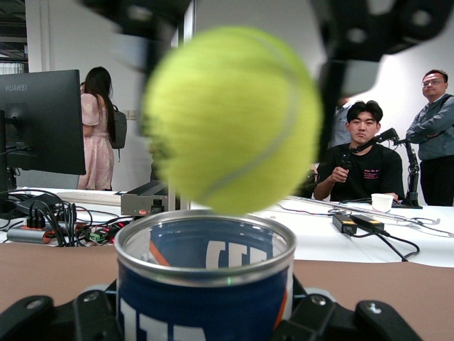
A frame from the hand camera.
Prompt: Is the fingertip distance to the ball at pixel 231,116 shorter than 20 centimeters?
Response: yes

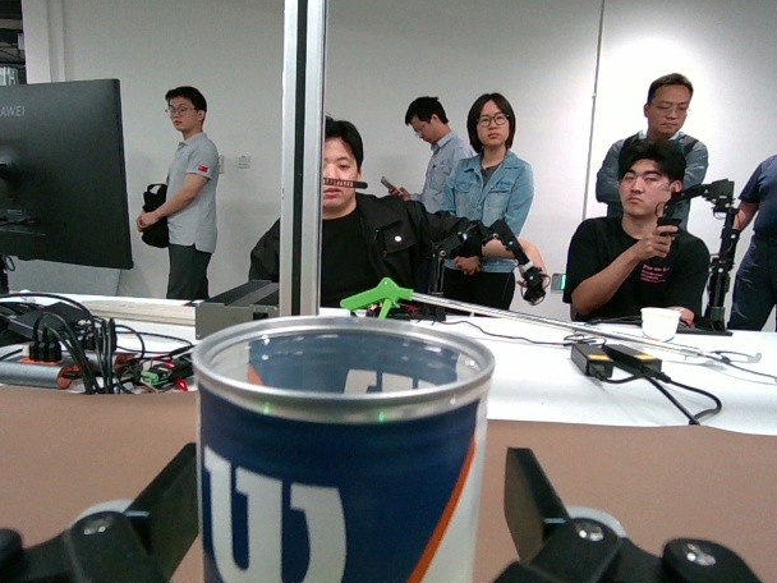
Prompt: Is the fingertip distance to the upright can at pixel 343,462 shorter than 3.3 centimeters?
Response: no

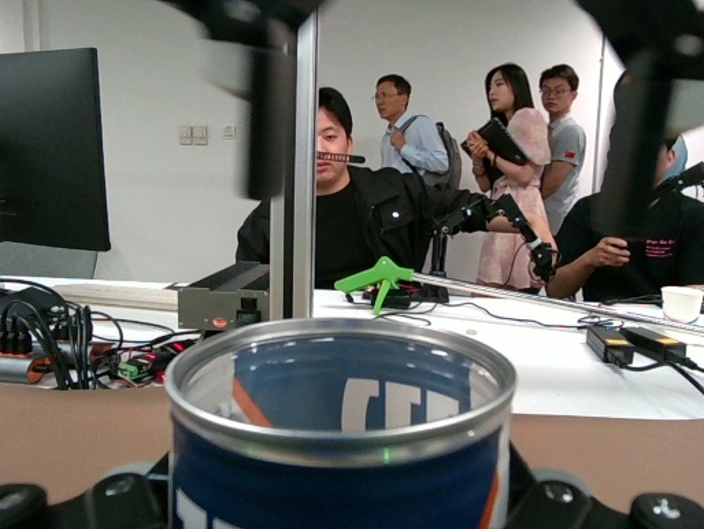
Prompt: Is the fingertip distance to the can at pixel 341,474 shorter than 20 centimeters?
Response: yes

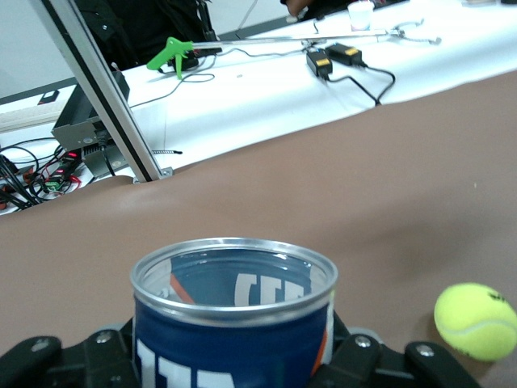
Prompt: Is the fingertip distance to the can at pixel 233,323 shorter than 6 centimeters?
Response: no

